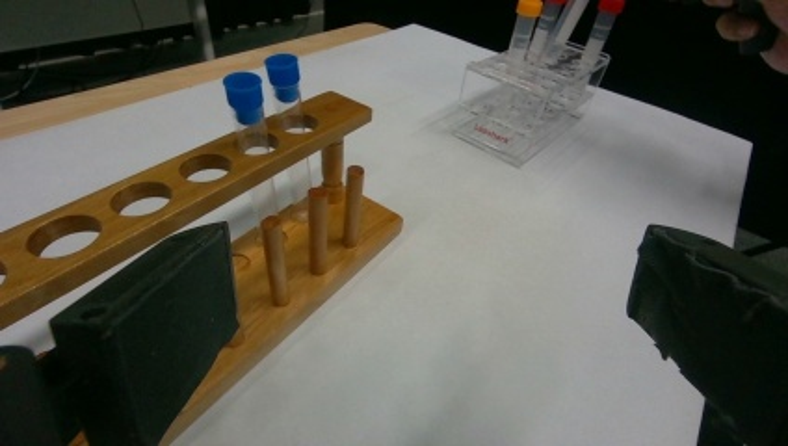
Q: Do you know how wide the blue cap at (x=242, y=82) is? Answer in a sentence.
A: Side to side, the width of the blue cap at (x=242, y=82) is about 1.4 cm.
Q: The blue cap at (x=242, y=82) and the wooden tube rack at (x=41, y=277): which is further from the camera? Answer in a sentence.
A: For the blue cap at (x=242, y=82) versus the wooden tube rack at (x=41, y=277), the deeper object is the blue cap.
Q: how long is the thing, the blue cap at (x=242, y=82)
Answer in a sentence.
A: The estimated length of the blue cap at (x=242, y=82) is 2.2 cm.
